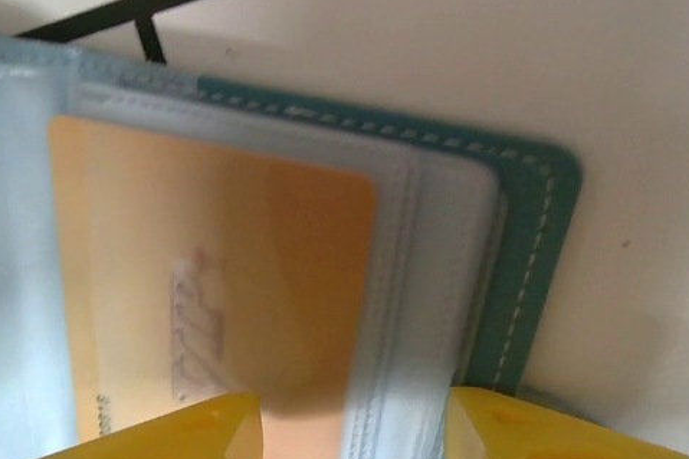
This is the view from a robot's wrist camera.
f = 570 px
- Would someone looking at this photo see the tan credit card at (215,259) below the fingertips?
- no
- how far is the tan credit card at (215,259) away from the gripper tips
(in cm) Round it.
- about 3 cm
